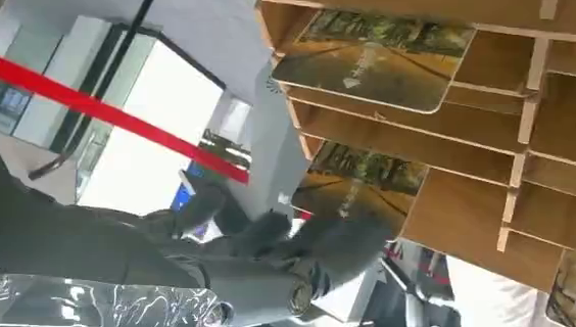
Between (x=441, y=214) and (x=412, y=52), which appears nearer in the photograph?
(x=412, y=52)

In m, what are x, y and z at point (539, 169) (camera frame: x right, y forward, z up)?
(0.088, 0.157, -0.002)

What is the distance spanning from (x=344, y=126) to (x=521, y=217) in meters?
0.076

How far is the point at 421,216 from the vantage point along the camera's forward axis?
0.213 metres

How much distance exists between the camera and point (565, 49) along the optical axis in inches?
4.64

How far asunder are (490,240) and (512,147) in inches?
2.90

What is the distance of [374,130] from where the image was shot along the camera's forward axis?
18.2 cm

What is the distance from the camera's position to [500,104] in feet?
0.476

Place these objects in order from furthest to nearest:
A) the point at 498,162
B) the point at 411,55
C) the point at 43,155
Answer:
the point at 43,155
the point at 498,162
the point at 411,55

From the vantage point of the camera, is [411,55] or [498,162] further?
[498,162]

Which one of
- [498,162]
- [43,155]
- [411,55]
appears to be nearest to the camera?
[411,55]

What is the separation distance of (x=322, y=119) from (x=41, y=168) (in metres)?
1.136

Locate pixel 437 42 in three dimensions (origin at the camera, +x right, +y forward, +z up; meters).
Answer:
(0.038, 0.111, 0.031)

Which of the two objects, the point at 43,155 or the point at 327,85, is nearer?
the point at 327,85

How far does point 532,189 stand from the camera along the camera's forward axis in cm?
17.6

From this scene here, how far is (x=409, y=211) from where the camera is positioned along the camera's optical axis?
6.62 inches

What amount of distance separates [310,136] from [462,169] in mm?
62

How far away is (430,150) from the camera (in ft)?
0.565

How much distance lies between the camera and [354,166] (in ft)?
0.592

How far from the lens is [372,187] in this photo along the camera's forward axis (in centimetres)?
17.4

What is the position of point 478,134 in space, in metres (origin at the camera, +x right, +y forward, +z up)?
(0.062, 0.147, 0.010)

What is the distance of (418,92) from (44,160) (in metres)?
1.205

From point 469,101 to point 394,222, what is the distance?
5.1 centimetres
